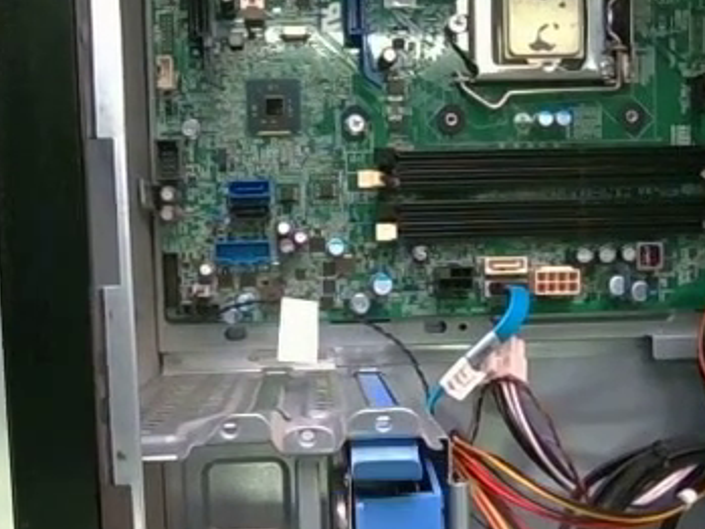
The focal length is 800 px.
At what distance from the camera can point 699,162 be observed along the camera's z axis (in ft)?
1.086

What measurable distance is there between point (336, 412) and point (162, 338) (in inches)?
5.72

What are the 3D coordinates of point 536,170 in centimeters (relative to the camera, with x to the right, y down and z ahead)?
(7.5, -3.8, 32.8)

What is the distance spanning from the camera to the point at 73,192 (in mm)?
170

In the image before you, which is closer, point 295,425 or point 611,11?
point 295,425

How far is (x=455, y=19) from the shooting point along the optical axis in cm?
33.0

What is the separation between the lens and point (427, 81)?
1.090ft

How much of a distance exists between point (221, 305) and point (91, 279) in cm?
15.4

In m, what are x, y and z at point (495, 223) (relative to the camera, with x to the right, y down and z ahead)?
(0.058, -0.016, 0.328)

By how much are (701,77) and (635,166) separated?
0.044 metres

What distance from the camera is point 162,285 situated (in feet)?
1.081

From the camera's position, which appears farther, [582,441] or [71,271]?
[582,441]

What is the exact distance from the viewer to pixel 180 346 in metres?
0.335

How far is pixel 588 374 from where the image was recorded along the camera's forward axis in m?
0.348

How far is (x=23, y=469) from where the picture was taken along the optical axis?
6.66 inches

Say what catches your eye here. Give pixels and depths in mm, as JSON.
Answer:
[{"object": "disk", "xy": [388, 527], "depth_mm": 190}]

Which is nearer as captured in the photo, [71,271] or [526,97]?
[71,271]

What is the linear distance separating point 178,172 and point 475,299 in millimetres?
131
